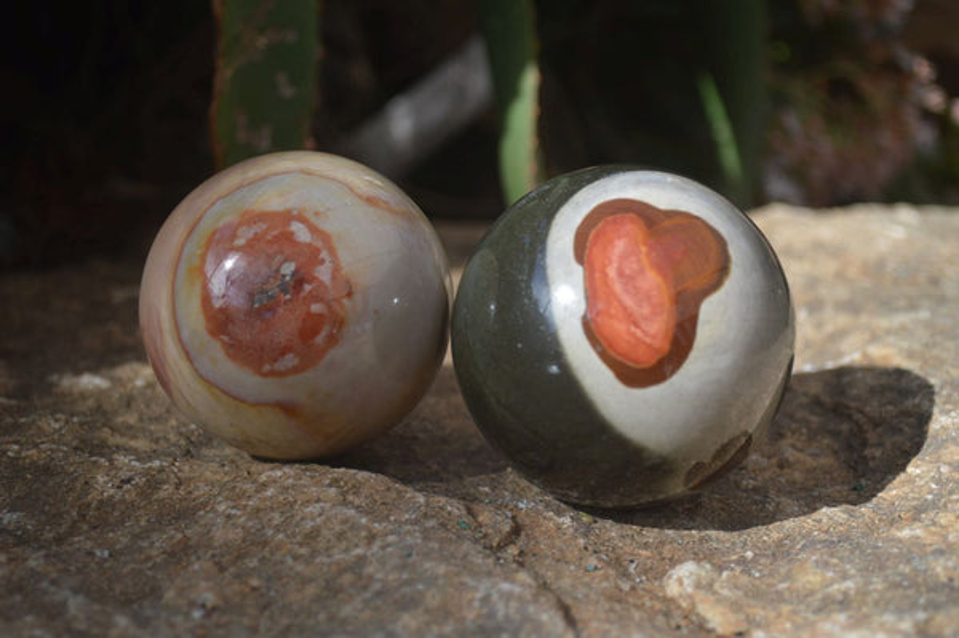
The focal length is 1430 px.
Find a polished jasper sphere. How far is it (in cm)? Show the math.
Location: (622, 336)
Endpoints: (456, 365), (791, 307)
Apparent size = √((791 - 456)² + (365 - 307)²) = 340 px
Real size ≈ 6.0 cm
Depth = focal length × real size / apparent size = 1430 × 6.0 / 340 = 25.2 cm
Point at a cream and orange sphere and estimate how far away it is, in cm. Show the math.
Location: (296, 306)
Endpoints: (146, 344), (443, 267)
Apparent size = √((443 - 146)² + (344 - 267)²) = 307 px
Real size ≈ 5.7 cm
Depth = focal length × real size / apparent size = 1430 × 5.7 / 307 = 26.6 cm
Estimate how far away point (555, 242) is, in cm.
25.6
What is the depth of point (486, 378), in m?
0.26
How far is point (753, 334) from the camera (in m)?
0.25
